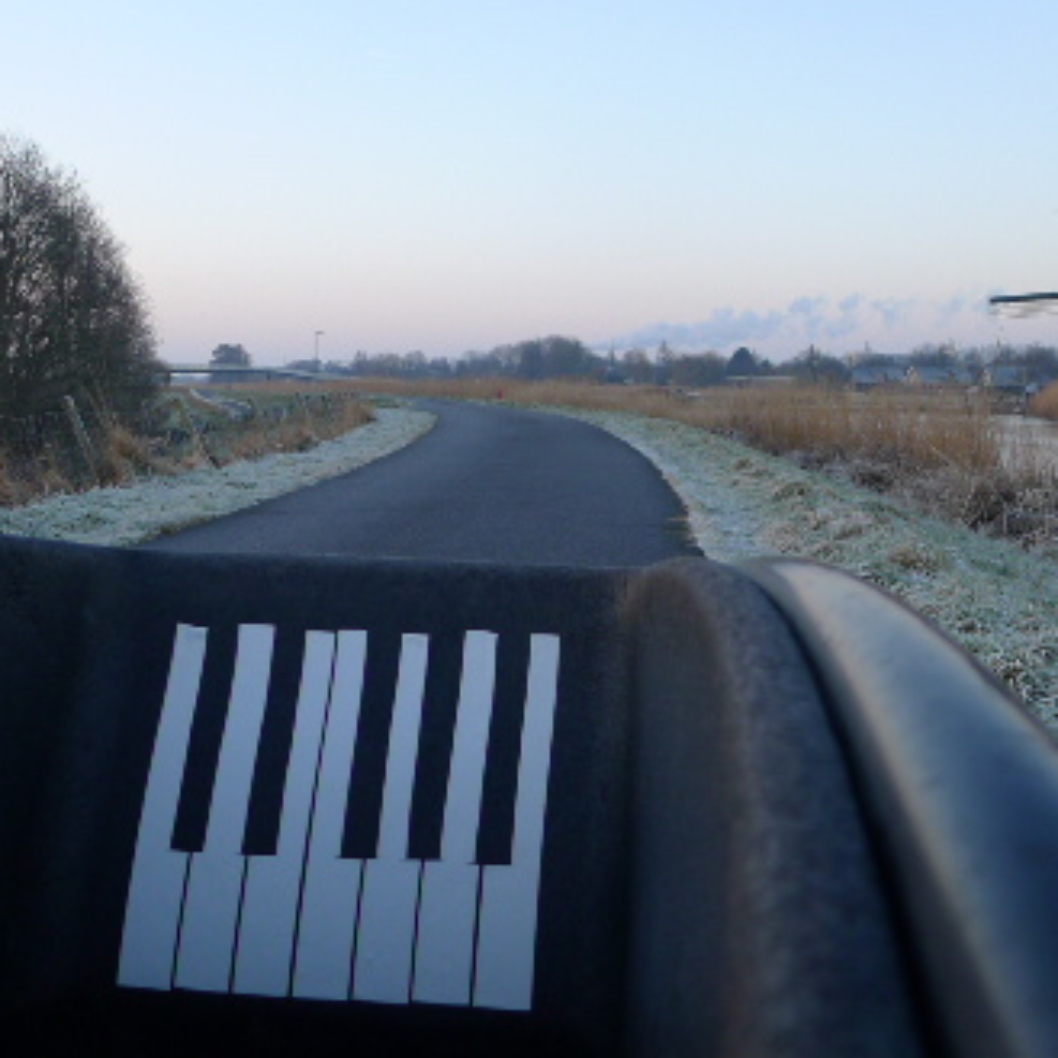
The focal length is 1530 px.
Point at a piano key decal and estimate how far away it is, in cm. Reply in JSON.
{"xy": [313, 853], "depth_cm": 54.2}
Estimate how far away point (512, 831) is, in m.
0.54
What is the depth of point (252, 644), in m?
0.56
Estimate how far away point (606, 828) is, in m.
0.53
